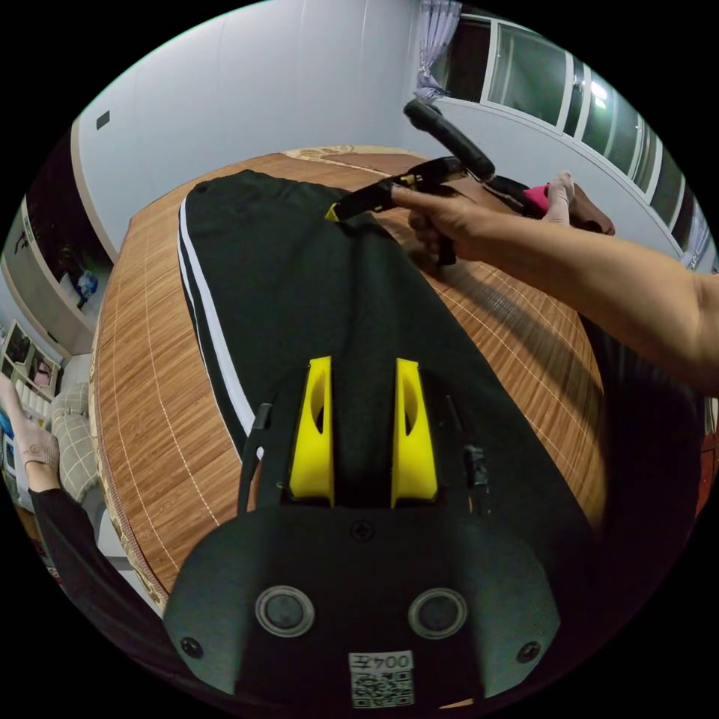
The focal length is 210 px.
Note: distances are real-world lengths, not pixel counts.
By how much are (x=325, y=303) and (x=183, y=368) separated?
16.0cm

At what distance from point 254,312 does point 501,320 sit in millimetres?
286

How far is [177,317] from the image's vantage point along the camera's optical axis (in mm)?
196

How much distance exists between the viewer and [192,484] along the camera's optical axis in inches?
4.82

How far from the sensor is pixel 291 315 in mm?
181

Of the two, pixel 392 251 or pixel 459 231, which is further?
pixel 392 251

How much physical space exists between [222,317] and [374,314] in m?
0.145

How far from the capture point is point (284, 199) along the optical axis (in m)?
0.300

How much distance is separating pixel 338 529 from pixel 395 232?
14.70 inches

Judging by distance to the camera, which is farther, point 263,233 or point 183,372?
point 263,233

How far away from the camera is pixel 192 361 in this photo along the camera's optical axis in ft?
0.567

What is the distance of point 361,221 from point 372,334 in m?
0.196

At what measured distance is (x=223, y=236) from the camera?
0.787ft

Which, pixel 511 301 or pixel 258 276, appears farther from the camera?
pixel 511 301

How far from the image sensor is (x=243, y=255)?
0.717ft

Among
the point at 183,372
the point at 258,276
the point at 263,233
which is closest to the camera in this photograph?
the point at 183,372

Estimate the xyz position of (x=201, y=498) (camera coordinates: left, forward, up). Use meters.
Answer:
(0.129, 0.119, -0.105)

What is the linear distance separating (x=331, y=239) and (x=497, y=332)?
236 mm

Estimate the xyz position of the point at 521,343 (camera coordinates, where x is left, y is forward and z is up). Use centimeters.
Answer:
(-20.1, 22.0, 3.0)

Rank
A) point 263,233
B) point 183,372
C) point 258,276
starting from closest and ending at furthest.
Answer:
point 183,372 < point 258,276 < point 263,233

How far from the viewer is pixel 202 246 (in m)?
0.227

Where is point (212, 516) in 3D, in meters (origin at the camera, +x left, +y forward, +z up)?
(0.117, 0.114, -0.116)

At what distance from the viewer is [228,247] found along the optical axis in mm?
226
